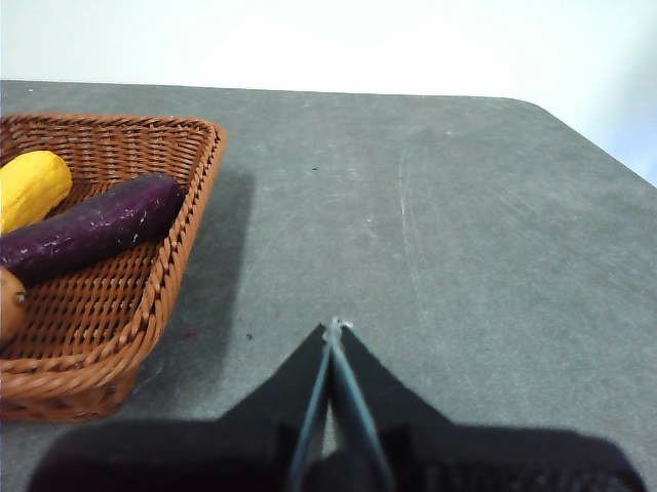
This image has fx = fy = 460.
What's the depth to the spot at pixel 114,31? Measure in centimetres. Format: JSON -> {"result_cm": 63.4}
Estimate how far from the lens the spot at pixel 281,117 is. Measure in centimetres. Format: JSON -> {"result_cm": 60.8}
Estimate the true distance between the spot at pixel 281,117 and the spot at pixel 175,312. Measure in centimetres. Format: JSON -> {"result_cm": 38.0}
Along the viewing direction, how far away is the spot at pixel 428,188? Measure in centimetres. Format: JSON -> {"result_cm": 46.7}
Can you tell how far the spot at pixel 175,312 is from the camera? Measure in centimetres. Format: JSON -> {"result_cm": 29.3}
